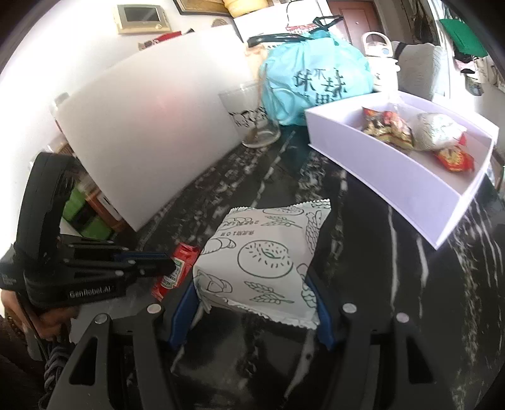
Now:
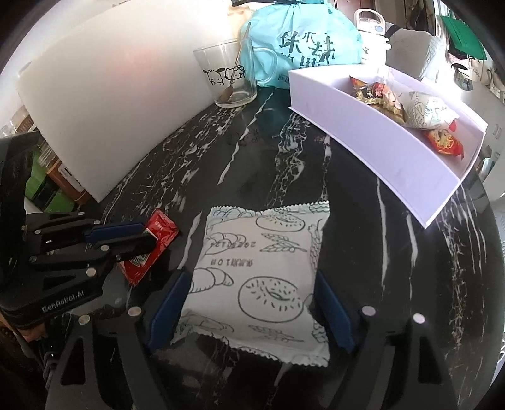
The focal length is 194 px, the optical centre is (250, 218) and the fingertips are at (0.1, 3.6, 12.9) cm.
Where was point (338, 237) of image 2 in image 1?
[351, 262]
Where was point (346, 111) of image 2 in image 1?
[356, 145]
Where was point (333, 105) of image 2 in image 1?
[345, 141]
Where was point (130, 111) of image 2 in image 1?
[164, 150]
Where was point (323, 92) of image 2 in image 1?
[335, 129]
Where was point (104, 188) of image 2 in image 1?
[140, 218]
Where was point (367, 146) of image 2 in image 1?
[378, 176]
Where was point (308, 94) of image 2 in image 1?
[323, 131]
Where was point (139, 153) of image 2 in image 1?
[173, 188]
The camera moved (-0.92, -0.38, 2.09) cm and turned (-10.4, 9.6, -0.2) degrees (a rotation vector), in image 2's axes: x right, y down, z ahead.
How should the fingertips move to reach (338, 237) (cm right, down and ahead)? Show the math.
Match in image 1: (351, 262)
Lens distortion: too large to triangulate
Depth ≈ 13.2 cm
Right of the camera ≈ 6.5 cm
Down from the camera ≈ 1.4 cm
Offset = (right, down, depth) − fingertips = (6.5, 1.4, 13.2) − (0.1, 3.6, 12.9) = (6.4, -2.2, 0.3) cm
Between the fingers? no
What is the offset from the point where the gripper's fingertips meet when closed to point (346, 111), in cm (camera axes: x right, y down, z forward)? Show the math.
Match in image 1: (356, 145)
Lens distortion: too large to triangulate
Depth ≈ 14.6 cm
Right of the camera ≈ 9.1 cm
Down from the camera ≈ -10.1 cm
Offset = (right, down, depth) − fingertips = (9.1, -10.1, 14.6) − (0.1, 3.6, 12.9) = (9.0, -13.7, 1.7) cm
Between the fingers? no
